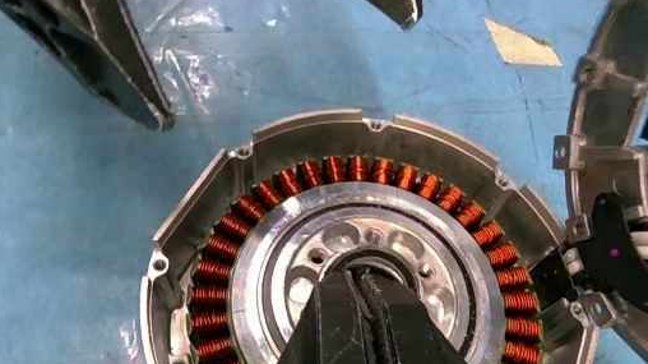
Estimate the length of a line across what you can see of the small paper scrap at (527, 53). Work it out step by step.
True size ~ 2.6 cm
Edge pixels: (492, 38), (557, 66)
Apparent size = sqrt((557 - 492)**2 + (66 - 38)**2) = 71 px
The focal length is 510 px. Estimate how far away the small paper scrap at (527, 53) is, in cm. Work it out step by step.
Depth = focal length * true size / apparent size = 510 * 2.6 / 71 = 18.7 cm
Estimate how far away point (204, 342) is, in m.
0.103
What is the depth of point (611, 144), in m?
0.102
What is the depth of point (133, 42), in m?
0.086
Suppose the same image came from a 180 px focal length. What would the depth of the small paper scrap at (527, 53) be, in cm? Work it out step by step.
Depth = focal length * true size / apparent size = 180 * 2.6 / 71 = 6.6 cm
